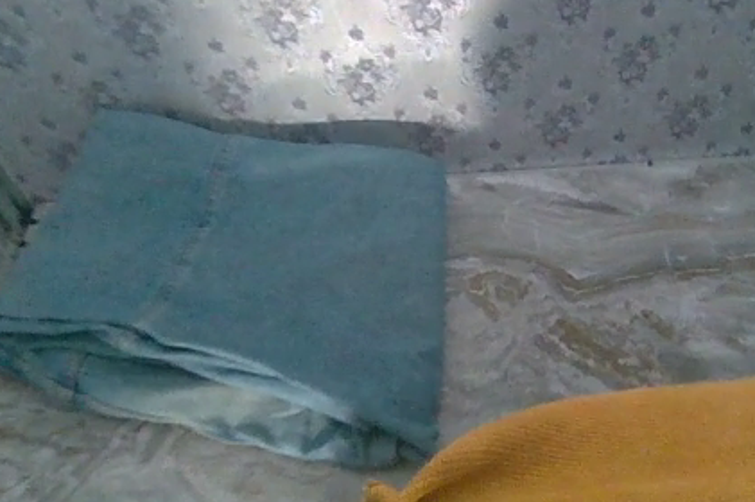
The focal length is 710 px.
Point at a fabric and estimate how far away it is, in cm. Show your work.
Pixel: (237, 289)
Edge pixels: (20, 257), (444, 317)
Apparent span = √((444 - 20)² + (317 - 257)²) = 428 px
Actual span ≈ 33.9 cm
Depth = focal length · actual span / apparent span = 710 · 33.9 / 428 = 56.2 cm
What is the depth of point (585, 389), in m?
0.52
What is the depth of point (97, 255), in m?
0.56
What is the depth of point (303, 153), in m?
0.61
